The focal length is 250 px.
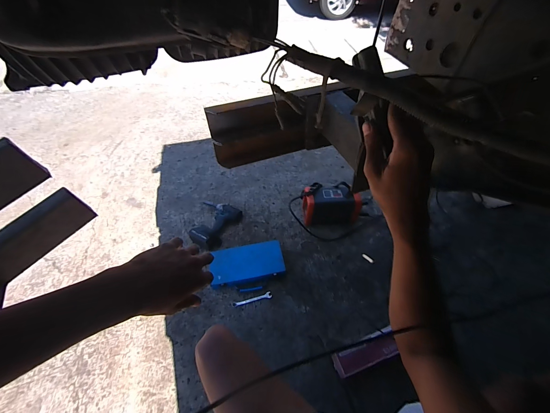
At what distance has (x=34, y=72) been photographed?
0.26 meters

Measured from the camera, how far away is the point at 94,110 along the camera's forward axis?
1906 mm

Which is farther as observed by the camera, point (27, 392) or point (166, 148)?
point (166, 148)

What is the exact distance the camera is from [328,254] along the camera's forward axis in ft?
3.52

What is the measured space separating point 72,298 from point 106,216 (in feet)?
3.64

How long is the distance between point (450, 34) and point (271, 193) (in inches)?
39.94

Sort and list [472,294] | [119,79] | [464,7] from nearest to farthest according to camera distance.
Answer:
[464,7]
[472,294]
[119,79]

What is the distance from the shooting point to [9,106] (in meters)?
1.93

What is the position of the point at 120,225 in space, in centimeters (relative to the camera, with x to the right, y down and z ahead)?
(-71.2, 8.8, 116.9)

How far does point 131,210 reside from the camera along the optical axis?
1.22 meters

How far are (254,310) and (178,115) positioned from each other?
1708mm

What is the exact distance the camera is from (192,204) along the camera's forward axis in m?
1.25

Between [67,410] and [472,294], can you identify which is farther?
[472,294]

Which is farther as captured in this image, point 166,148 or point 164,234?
point 166,148

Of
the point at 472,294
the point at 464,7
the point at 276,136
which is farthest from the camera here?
the point at 472,294

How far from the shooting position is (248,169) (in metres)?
1.40

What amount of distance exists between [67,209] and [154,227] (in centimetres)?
90.6

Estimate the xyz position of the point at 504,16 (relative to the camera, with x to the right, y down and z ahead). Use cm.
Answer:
(24.5, -20.2, 27.1)

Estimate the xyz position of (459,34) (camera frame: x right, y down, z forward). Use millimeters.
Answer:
(229, -214, 316)

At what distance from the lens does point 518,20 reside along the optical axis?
10.32 inches

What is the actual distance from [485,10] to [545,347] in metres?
0.91

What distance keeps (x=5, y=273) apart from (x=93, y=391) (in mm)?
720

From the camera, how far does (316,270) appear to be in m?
1.03
